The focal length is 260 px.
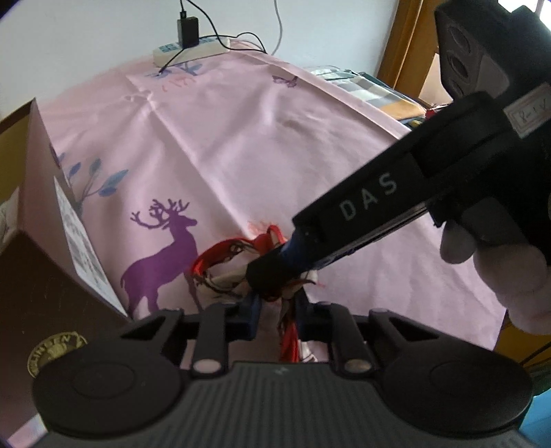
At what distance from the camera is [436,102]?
3.686 feet

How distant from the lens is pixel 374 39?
927mm

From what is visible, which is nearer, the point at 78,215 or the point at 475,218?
the point at 475,218

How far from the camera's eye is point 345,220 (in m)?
0.08

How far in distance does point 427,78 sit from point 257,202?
1.44 meters

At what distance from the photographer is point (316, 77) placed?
411 millimetres

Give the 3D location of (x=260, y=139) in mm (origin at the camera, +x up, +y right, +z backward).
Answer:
(96, -25, -266)

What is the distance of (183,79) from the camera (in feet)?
1.18

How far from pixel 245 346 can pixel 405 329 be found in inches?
3.93

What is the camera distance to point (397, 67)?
1116mm

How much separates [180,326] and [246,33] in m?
0.72

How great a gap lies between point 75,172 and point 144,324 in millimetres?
251

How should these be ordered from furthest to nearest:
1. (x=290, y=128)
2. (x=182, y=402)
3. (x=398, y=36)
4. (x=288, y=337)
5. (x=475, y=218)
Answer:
(x=398, y=36)
(x=290, y=128)
(x=288, y=337)
(x=475, y=218)
(x=182, y=402)

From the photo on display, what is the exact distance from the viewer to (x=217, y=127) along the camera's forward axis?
27.4 cm

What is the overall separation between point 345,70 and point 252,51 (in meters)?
0.48

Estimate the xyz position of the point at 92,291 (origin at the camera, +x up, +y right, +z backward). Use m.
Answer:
(-0.030, -0.090, -0.094)

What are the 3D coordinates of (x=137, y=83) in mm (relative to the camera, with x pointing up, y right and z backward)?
(261, -261, -350)

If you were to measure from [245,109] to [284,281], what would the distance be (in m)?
0.26

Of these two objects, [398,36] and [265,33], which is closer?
[265,33]

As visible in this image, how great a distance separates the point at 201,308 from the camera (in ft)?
0.51

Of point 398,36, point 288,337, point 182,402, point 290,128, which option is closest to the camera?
point 182,402

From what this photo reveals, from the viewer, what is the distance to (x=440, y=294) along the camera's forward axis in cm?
18.2

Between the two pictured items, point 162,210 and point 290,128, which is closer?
point 162,210
